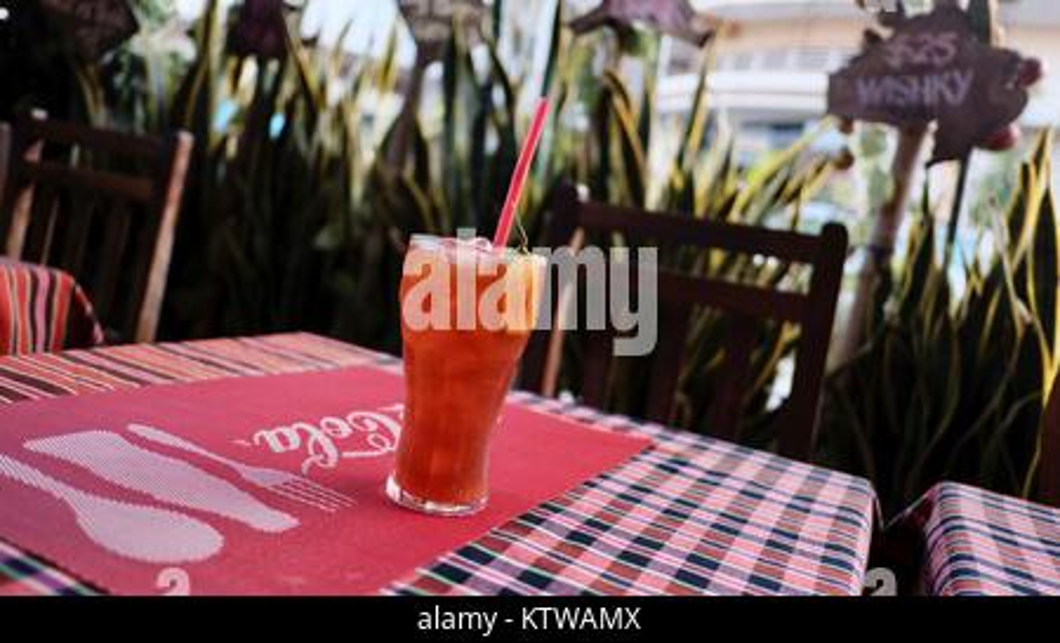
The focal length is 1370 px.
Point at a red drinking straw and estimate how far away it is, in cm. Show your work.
Pixel: (521, 175)
Opposite edges: (498, 246), (545, 100)
Size in the image = √((545 − 498)² + (246 − 100)²) = 153 px
Physical size ≈ 9.5 cm
Depth = focal length × physical size ÷ size in the image = 1370 × 9.5 ÷ 153 = 85.1 cm
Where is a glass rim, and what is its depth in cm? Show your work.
Pixel: (469, 241)
Opposite edges: (411, 239), (545, 257)
Size in the image = √((545 − 411)² + (257 − 239)²) = 135 px
Physical size ≈ 8.4 cm
Depth = focal length × physical size ÷ size in the image = 1370 × 8.4 ÷ 135 = 85.2 cm
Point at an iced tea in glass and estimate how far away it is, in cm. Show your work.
Pixel: (458, 366)
Opposite edges: (434, 512), (479, 241)
Size in the image = √((479 − 434)² + (512 − 241)²) = 275 px
Physical size ≈ 17.1 cm
Depth = focal length × physical size ÷ size in the image = 1370 × 17.1 ÷ 275 = 85.2 cm
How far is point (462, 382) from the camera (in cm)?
86.3
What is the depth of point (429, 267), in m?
0.848
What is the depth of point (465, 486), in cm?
85.2
